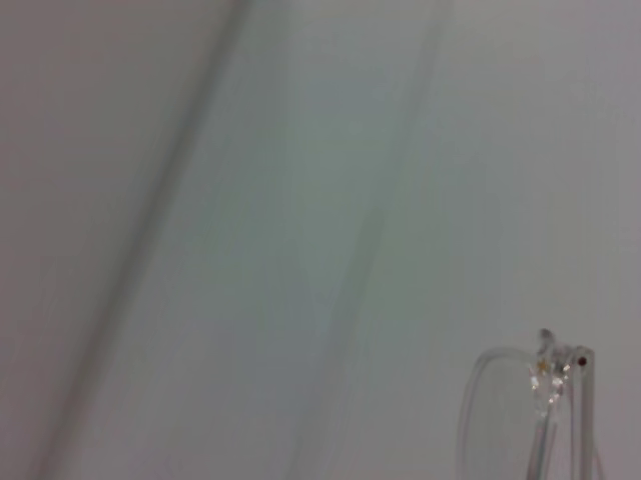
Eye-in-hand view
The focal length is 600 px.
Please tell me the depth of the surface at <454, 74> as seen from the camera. Estimated at 531 millimeters.
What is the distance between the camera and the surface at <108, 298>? Maybe 675 millimeters.
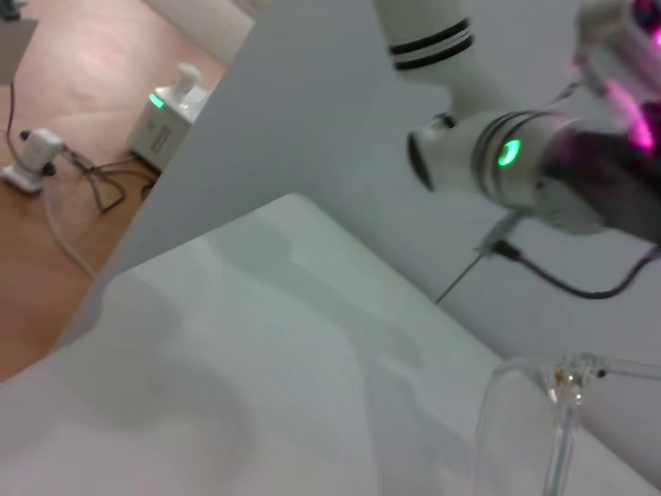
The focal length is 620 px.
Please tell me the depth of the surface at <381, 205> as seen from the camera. Estimated at 717 millimeters.
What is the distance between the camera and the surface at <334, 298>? Maybe 576 millimeters.
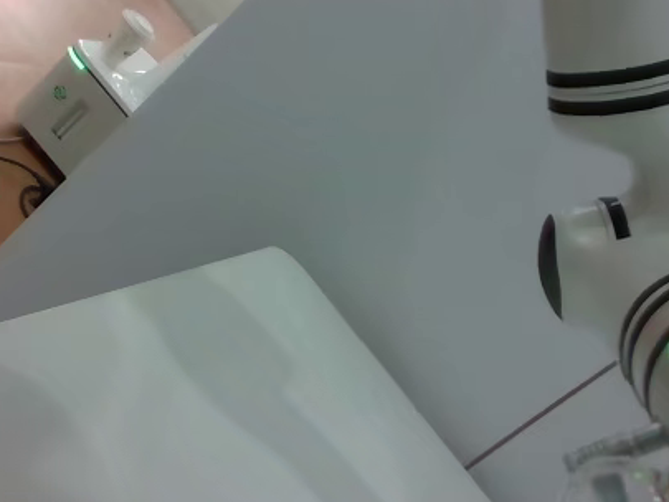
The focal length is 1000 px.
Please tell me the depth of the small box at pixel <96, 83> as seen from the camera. Estimated at 1710 millimeters.
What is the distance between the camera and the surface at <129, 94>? Maybe 1748 millimeters.
